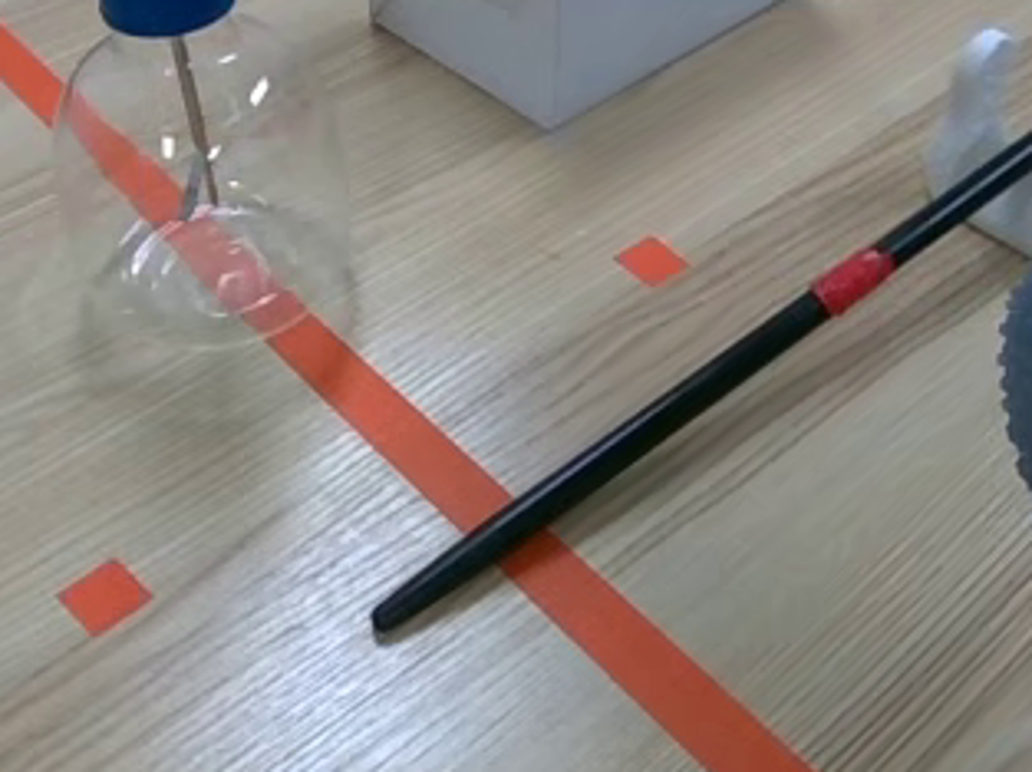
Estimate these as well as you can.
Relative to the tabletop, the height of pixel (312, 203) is 43 mm.
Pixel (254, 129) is 75 mm above the tabletop.
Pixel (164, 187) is 67 mm above the tabletop.
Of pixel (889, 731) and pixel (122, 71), pixel (889, 731) is lower.
